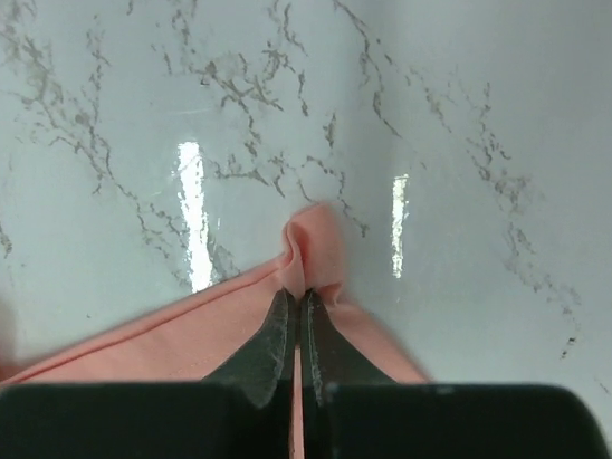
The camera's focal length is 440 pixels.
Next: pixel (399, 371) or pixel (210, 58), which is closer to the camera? Between pixel (210, 58) and pixel (399, 371), the nearer to the camera turns out to be pixel (210, 58).
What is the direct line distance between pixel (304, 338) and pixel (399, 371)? The distance separating pixel (304, 338) and pixel (399, 371) is roughly 0.069 meters.
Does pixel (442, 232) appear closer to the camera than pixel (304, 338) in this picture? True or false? false
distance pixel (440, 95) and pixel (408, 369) Going straight from pixel (440, 95) to pixel (408, 369) covers 0.095 meters.
